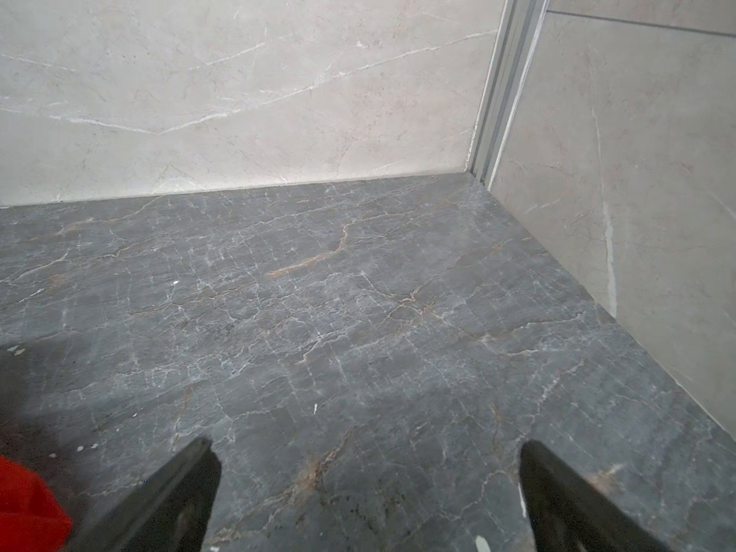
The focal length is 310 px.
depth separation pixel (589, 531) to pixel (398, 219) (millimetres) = 297
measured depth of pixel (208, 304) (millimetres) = 265
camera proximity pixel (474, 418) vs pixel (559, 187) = pixel (474, 418)
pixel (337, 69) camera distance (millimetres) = 378
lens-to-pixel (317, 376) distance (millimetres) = 220
